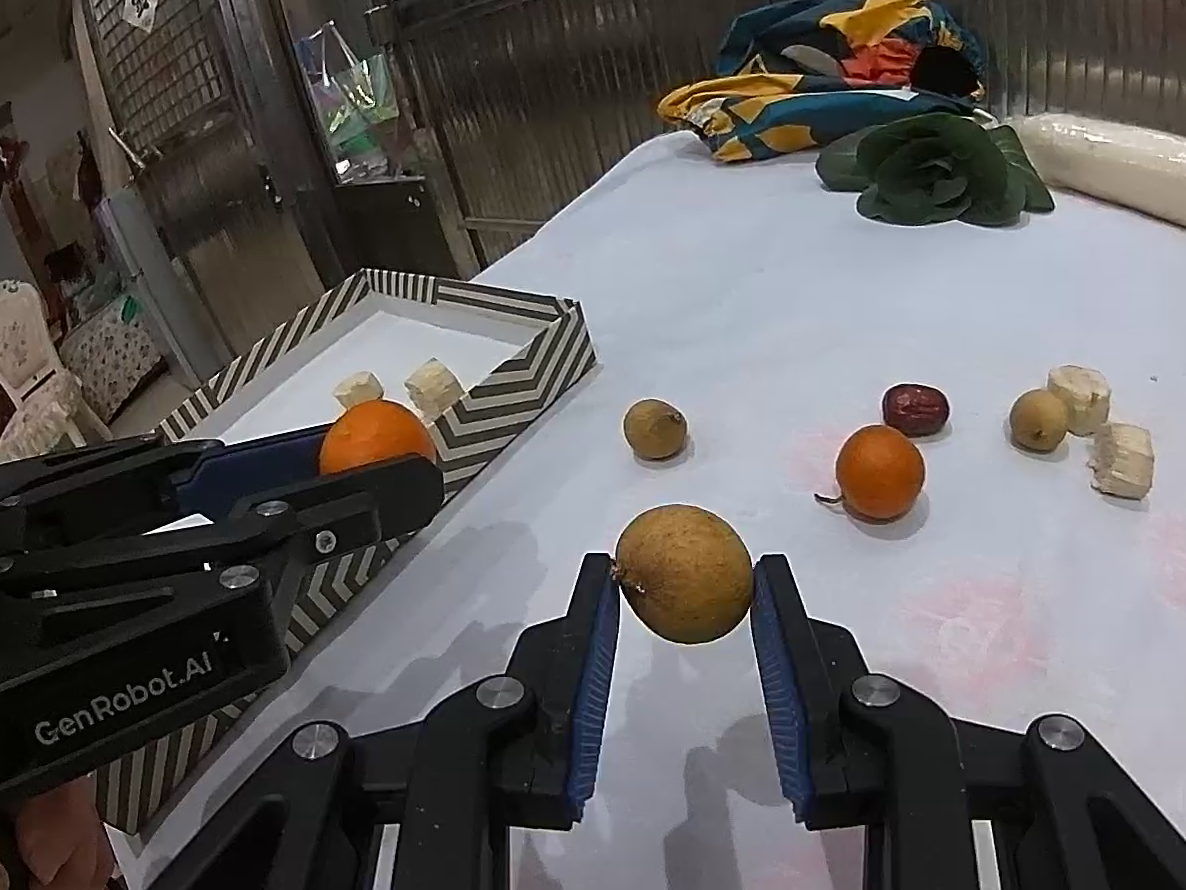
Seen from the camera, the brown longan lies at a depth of 11 cm.
